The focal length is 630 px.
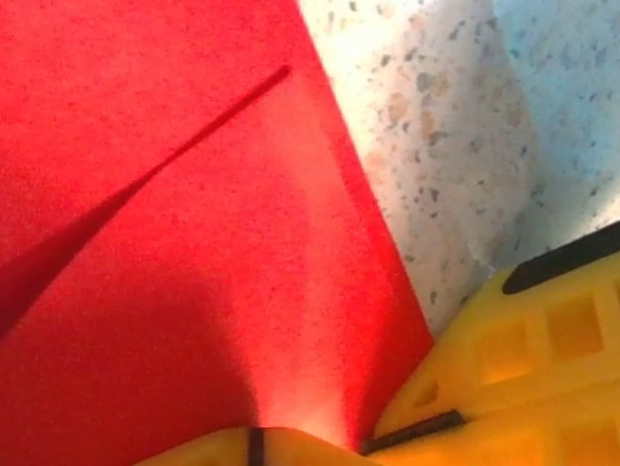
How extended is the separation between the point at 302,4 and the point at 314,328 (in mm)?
44

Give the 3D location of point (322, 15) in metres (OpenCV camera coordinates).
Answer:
(0.001, -0.027, 0.078)

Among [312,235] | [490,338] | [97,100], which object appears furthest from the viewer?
[490,338]

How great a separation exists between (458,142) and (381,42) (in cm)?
2.4

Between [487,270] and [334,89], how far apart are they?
5.2 cm

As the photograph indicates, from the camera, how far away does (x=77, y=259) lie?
64 mm

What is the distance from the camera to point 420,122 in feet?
0.311

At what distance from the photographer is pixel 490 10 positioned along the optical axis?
96 mm

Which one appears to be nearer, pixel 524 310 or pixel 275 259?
pixel 275 259

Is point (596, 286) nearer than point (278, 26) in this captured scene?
No

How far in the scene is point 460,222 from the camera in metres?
0.108

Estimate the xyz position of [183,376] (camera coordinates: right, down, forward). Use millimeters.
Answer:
(-16, 18, 78)

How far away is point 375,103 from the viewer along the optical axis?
88mm

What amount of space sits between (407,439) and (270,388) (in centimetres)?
2.8

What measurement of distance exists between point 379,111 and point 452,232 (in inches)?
1.14

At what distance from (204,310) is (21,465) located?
1.07 inches

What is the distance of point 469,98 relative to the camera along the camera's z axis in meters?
0.100

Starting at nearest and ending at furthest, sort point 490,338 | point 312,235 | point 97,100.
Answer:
point 97,100 → point 312,235 → point 490,338

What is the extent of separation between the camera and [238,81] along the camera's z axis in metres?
0.072

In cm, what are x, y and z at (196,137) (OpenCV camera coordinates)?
(-1.3, -1.1, 7.0)

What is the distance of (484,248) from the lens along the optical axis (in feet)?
0.377

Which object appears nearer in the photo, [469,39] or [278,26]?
[278,26]

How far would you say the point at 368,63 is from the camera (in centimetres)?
8.5
